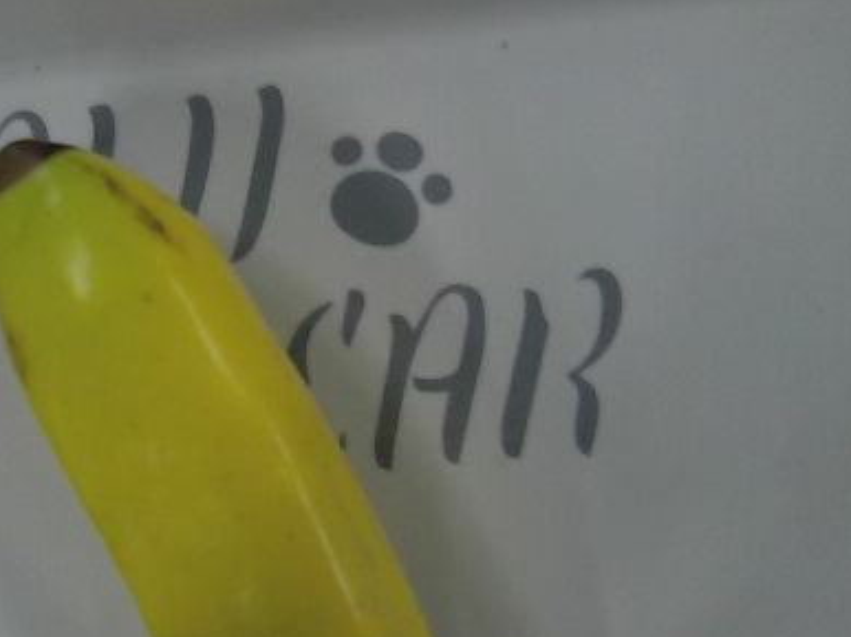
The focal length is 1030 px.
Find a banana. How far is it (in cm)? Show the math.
Position in the image: (210, 472)
Edge pixels: (114, 557), (341, 450)
Size in pixels = √((341 - 114)² + (557 - 450)²) = 251 px
Physical size ≈ 3.5 cm
Depth = focal length × physical size / size in pixels = 1030 × 3.5 / 251 = 14.4 cm
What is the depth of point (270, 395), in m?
0.134
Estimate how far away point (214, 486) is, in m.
0.134
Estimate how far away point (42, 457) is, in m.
0.169
